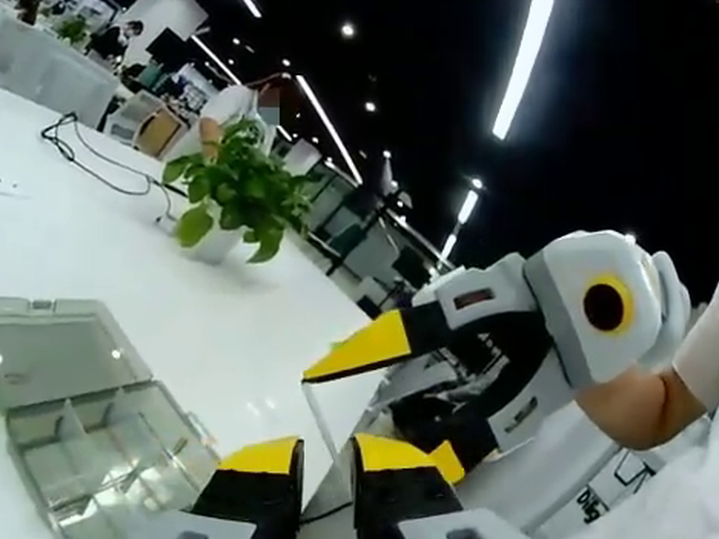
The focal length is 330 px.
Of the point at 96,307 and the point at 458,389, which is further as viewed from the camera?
the point at 458,389

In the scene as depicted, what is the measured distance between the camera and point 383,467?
0.261 ft

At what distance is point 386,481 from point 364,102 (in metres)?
5.07

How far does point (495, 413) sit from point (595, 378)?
0.06m

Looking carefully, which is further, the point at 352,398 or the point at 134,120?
the point at 134,120

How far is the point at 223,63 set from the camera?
196.69 inches

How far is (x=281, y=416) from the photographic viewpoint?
0.43 metres

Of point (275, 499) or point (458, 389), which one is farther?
point (458, 389)

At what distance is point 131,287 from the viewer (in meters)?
0.38

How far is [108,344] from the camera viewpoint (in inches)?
9.50

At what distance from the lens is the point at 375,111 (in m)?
4.49

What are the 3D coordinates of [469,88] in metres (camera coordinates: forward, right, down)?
(2.859, 1.179, -1.886)

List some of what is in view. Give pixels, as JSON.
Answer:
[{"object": "clear plastic box", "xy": [33, 466]}]

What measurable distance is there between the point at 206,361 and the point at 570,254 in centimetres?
43.3

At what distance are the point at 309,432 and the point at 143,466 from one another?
0.963 ft

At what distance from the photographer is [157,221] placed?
0.64m

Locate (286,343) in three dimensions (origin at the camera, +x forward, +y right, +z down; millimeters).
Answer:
(672, -156, 158)

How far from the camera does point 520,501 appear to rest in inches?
64.56
